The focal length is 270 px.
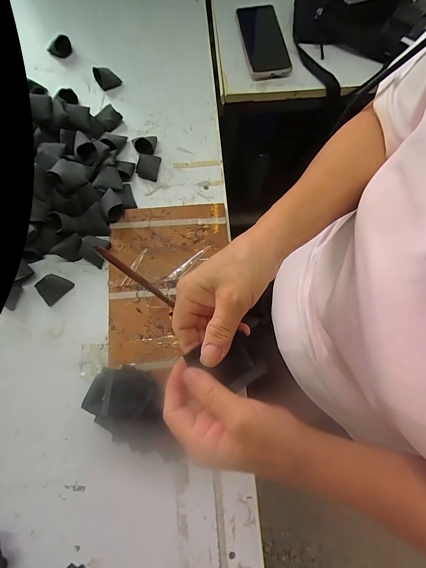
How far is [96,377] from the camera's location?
34.6cm

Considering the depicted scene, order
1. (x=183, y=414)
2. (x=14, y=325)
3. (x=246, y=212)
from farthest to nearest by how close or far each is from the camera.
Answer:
(x=246, y=212)
(x=14, y=325)
(x=183, y=414)

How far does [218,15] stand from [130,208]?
407mm

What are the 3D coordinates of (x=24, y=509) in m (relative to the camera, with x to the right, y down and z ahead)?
(-0.233, 0.278, 0.328)

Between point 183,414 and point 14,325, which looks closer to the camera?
point 183,414

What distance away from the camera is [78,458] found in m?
0.34

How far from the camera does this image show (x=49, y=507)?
0.33 m

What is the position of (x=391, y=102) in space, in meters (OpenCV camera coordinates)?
(0.161, -0.164, 0.240)

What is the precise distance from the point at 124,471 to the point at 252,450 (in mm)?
242

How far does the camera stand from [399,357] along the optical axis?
0.19 meters

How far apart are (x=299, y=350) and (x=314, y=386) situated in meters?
0.05

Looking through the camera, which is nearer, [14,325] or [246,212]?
[14,325]

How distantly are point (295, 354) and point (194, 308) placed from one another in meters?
0.19

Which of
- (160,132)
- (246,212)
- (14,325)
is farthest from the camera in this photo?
(246,212)

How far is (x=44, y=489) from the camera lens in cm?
33.4

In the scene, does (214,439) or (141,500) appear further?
(141,500)

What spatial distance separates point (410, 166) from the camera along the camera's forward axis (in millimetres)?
185

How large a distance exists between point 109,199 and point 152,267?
11.6cm

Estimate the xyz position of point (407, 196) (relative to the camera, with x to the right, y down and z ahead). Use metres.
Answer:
(0.136, -0.061, 0.186)

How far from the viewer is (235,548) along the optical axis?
31.8cm

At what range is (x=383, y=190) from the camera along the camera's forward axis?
8.08 inches

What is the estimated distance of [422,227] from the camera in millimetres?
175

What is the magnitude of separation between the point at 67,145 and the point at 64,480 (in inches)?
18.25
